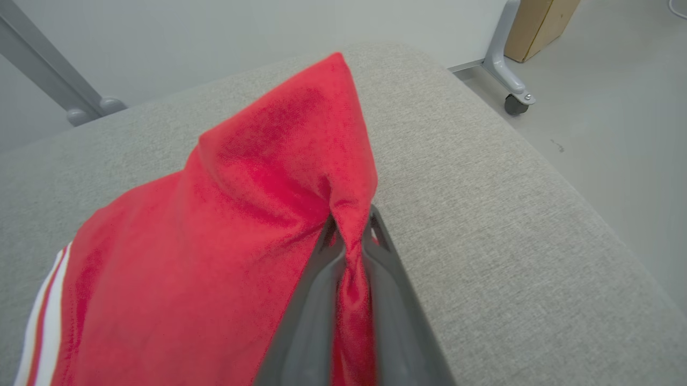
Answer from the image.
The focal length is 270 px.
Quick one: depth of the point at (116, 39)? -> 0.451 m.
Depth of the point at (79, 225) from the viewer? -> 0.193 m.
Which is closest to the camera between the point at (578, 231) and the point at (611, 357)? -> The point at (611, 357).
Between the point at (396, 66) and the point at (158, 70), what's closest to the camera? -> The point at (396, 66).
Q: distance between the point at (578, 231) and the point at (79, 225)? -> 0.371 m.
